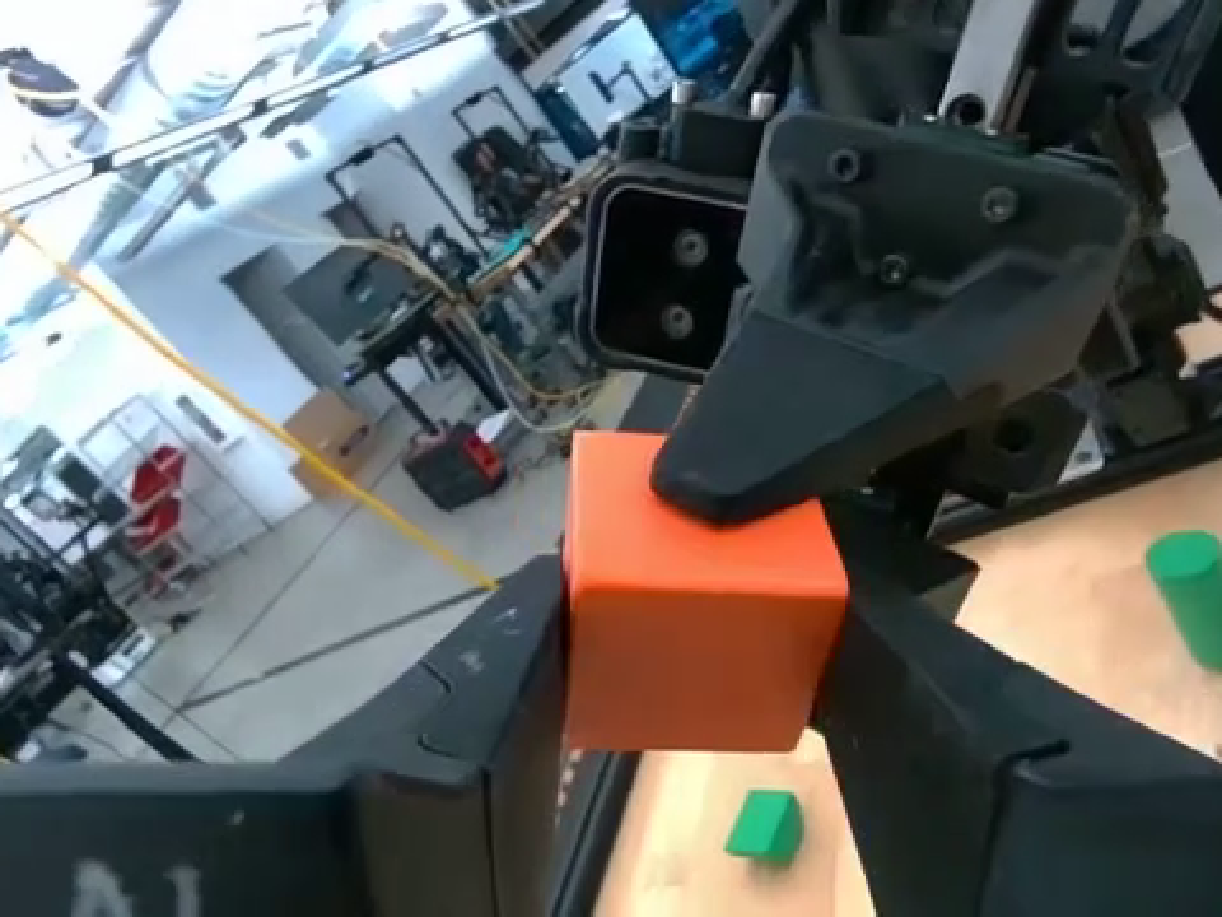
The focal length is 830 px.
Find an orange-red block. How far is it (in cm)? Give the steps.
Position in the image: (706, 607)
Endpoints: (571, 592), (846, 592)
Apparent span = 846 - 571 = 275 px
Actual span: about 3.1 cm
Depth = focal length * actual span / apparent span = 830 * 3.1 / 275 = 9.4 cm
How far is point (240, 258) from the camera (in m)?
4.815
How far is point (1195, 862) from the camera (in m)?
0.043
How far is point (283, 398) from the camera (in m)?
4.977
